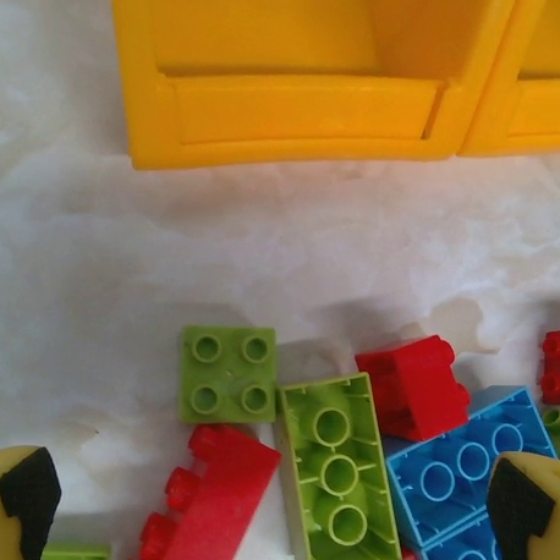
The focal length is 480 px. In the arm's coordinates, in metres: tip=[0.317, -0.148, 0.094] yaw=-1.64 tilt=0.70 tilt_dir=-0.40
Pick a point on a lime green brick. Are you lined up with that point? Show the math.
Lime green brick: pixel (230, 363)
Spot straight below the gripper: (221, 444)
Gap right in the picture ~ 0.003 m
Gap up in the picture ~ 0.025 m
Picture right, in the arm's axes = (cos(yaw), sin(yaw)) = (cos(-1.64), sin(-1.64)) = (-0.069, -0.998)
Picture up, in the arm's axes = (-sin(yaw), cos(yaw)) = (0.998, -0.069)
Move = gap right * picture right + gap up * picture up = 0.003 * (-0.069, -0.998) + 0.025 * (0.998, -0.069) = (0.025, -0.005) m
Target = tip + move = (0.317, -0.148) + (0.025, -0.005) = (0.342, -0.153) m
Length of the move = sqrt(0.025**2 + (-0.005)**2) = 0.025 m
Lined up (within 0.02 m)? 0.025 >= 0.02, so no
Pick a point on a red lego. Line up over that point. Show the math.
Red lego: pixel (190, 544)
Spot straight below the gripper: (221, 444)
Gap right in the picture ~ -0.009 m
Gap up in the picture ~ -0.029 m
Picture right, in the arm's axes = (cos(yaw), sin(yaw)) = (cos(-1.64), sin(-1.64)) = (-0.069, -0.998)
Picture up, in the arm's axes = (-sin(yaw), cos(yaw)) = (0.998, -0.069)
Move = gap right * picture right + gap up * picture up = -0.009 * (-0.069, -0.998) + (-0.029) * (0.998, -0.069) = (-0.028, 0.011) m
Target = tip + move = (0.317, -0.148) + (-0.028, 0.011) = (0.289, -0.137) m
Length of the move = sqrt((-0.028)**2 + 0.011**2) = 0.030 m
Lined up to begin with (within 0.02 m)? 0.030 >= 0.02, so no
